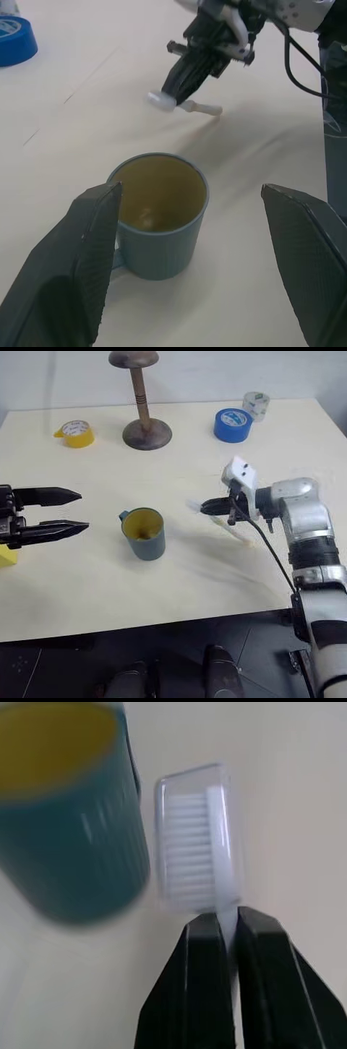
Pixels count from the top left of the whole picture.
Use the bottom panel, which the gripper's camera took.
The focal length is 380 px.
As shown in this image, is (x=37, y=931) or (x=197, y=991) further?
(x=37, y=931)

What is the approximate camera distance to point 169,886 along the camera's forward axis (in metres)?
0.100

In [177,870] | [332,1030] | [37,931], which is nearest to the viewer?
[332,1030]

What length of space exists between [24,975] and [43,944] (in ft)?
0.061

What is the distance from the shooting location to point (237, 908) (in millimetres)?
96

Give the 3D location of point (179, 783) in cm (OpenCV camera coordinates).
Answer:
(0.2, -2.5, 10.7)

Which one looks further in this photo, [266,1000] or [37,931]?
[37,931]

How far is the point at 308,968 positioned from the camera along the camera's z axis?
68mm

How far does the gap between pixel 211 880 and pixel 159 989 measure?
0.038m

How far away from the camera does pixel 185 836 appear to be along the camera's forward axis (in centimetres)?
10.3

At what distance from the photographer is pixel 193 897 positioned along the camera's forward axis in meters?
0.098

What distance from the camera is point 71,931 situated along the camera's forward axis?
0.215 meters

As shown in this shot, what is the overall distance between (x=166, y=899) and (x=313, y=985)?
4.6 cm

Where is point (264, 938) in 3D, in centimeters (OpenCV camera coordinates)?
(1.8, 1.3, 7.5)

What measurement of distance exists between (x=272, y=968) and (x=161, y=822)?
0.175 ft

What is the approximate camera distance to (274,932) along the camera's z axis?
0.077 m

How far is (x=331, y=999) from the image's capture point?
0.063m

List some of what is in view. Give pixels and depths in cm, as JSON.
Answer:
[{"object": "toothbrush", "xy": [197, 844], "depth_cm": 10.2}]
